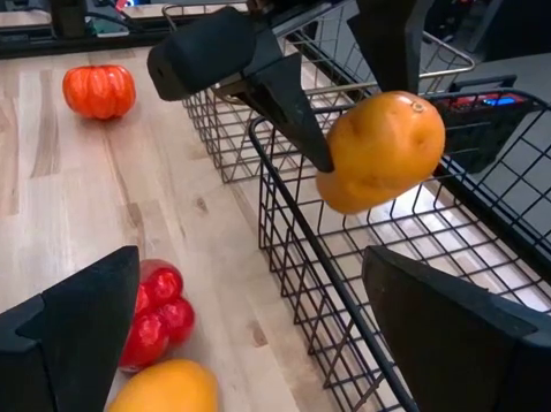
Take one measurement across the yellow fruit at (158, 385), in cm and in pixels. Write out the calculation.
True size: about 5.2 cm
Opposite edges: (126, 385), (216, 385)
Size in the image = 216 - 126 = 90 px
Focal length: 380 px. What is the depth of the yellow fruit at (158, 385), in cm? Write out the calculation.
Depth = focal length * true size / size in the image = 380 * 5.2 / 90 = 22.0 cm
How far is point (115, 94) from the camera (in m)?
0.433
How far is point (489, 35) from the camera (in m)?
2.627
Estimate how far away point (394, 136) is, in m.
0.200
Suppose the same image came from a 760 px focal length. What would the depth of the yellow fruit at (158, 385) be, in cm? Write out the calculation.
Depth = focal length * true size / size in the image = 760 * 5.2 / 90 = 43.9 cm
